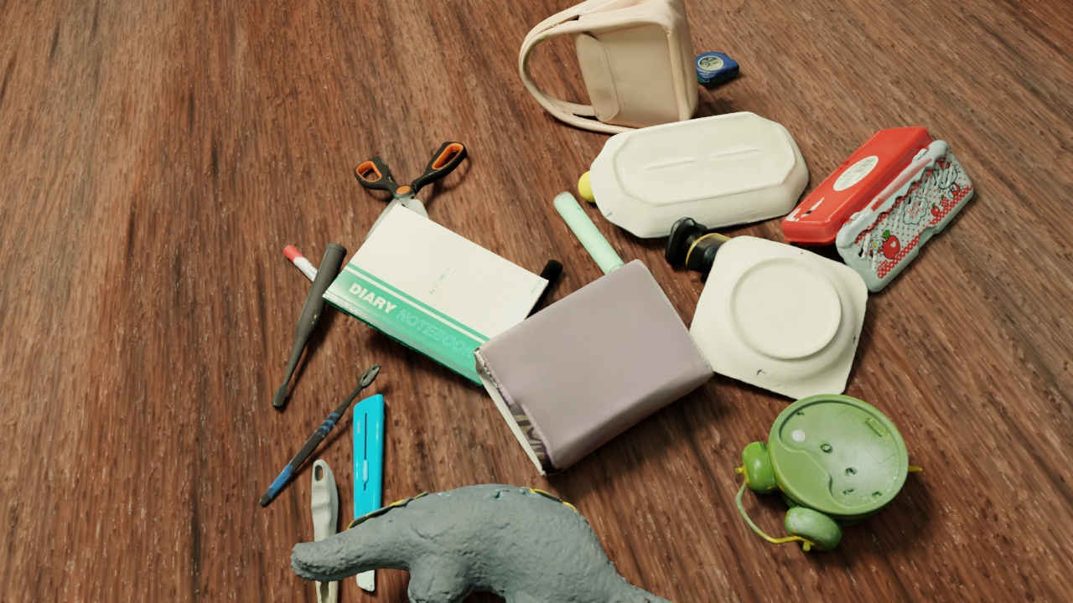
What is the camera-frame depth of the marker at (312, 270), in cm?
96.7
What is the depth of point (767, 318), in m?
0.77
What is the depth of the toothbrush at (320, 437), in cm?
81.9
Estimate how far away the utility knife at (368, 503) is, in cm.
78.2
